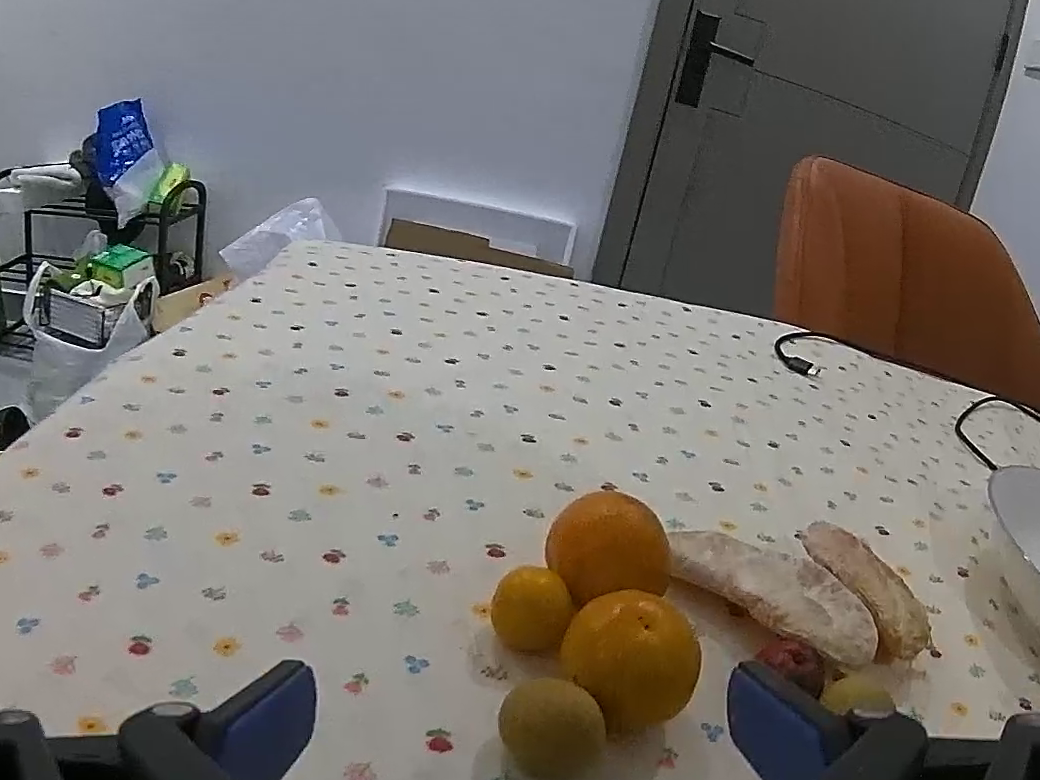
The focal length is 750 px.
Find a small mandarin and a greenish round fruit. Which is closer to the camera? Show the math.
Small mandarin: pixel (532, 608), depth ≈ 22.0 cm
Greenish round fruit: pixel (552, 725), depth ≈ 18.2 cm
Compare the depths: 18.2 < 22.0
Closer to the camera: greenish round fruit
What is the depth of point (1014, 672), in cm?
26.3
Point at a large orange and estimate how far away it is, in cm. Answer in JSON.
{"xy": [632, 660], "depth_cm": 19.4}
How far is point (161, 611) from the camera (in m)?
0.21
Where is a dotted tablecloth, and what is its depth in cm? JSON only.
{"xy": [335, 448], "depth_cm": 30.5}
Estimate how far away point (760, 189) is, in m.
1.63
